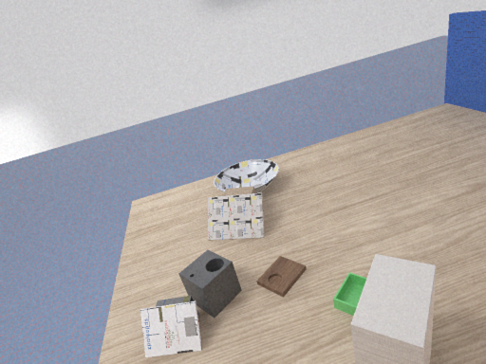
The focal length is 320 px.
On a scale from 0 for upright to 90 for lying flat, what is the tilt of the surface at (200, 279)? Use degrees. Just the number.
90
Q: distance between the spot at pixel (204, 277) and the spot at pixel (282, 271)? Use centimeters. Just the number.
16
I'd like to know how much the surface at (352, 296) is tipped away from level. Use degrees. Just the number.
0
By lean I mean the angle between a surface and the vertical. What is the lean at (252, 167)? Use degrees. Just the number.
44
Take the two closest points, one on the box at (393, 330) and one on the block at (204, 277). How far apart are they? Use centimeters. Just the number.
26
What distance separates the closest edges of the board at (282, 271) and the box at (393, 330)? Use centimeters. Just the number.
17
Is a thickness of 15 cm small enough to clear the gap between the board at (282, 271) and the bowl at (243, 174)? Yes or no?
Yes.
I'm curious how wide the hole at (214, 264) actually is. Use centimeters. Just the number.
4
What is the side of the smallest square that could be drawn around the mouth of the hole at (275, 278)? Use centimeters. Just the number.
3
